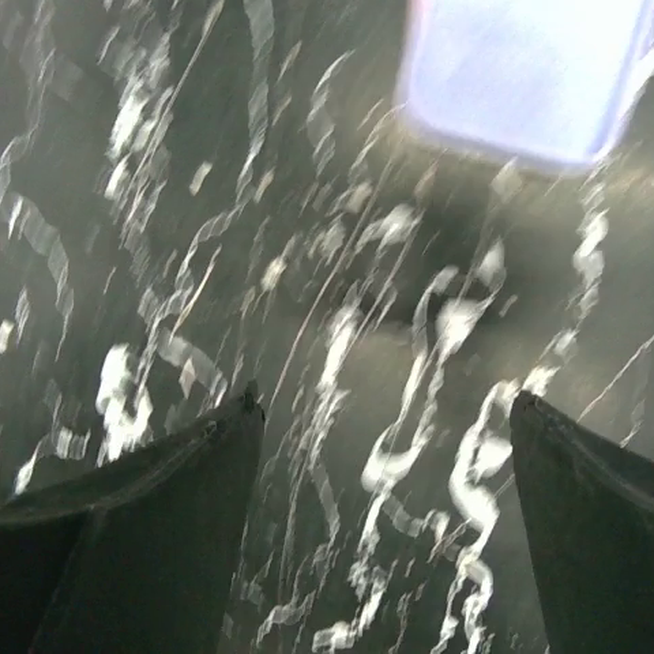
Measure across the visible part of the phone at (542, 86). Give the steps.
Physical span ≈ 8.9 cm
Edge pixels: (398, 86), (642, 86)
Apparent span = 642 - 398 = 244 px
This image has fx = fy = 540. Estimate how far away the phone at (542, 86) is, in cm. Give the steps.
Distance = focal length × physical span / apparent span = 540 × 8.9 / 244 = 19.7 cm
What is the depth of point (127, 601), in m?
0.07
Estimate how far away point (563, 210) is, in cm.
20.7
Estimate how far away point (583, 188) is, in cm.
20.4
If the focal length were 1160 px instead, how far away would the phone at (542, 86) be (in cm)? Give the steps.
Distance = focal length × physical span / apparent span = 1160 × 8.9 / 244 = 42.3 cm
